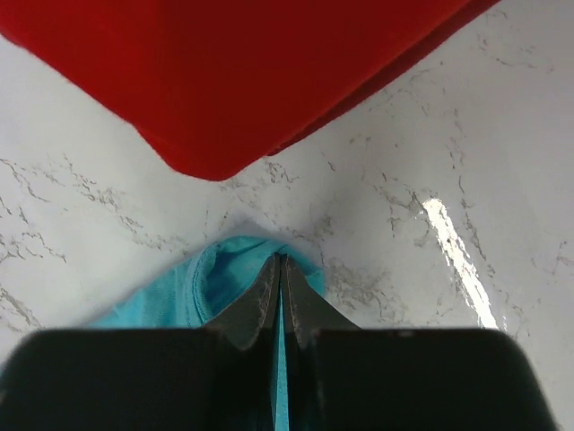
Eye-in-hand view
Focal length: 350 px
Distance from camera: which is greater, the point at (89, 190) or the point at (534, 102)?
The point at (89, 190).
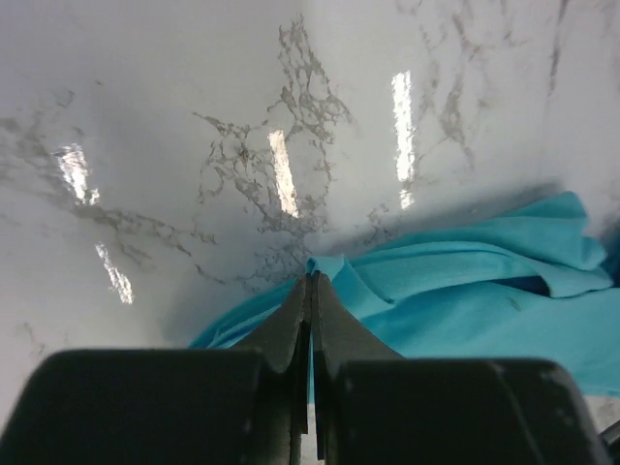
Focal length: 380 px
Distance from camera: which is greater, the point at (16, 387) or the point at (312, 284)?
The point at (16, 387).
